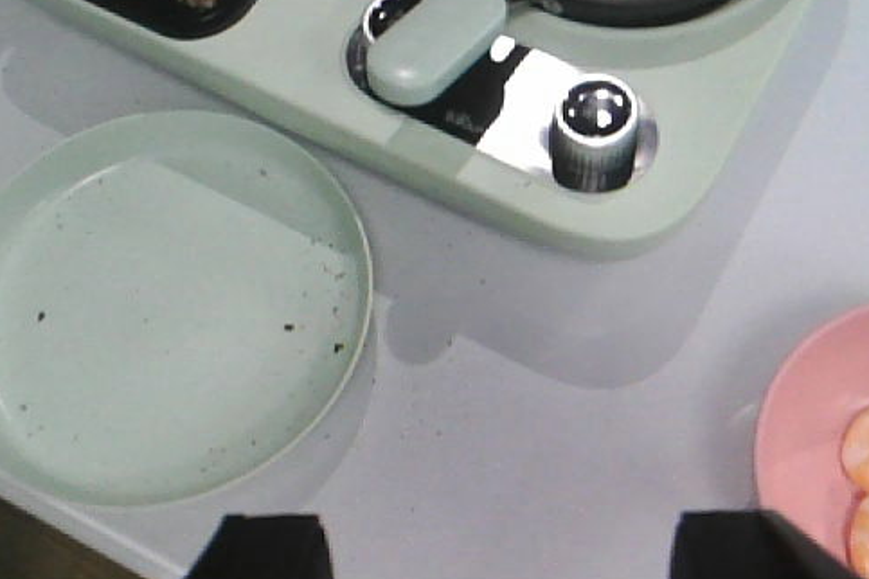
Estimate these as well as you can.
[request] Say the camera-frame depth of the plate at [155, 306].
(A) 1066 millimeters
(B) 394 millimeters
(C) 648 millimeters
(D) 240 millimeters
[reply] (B) 394 millimeters
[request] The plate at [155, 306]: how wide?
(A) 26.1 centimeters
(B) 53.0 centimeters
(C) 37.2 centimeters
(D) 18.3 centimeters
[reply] (D) 18.3 centimeters
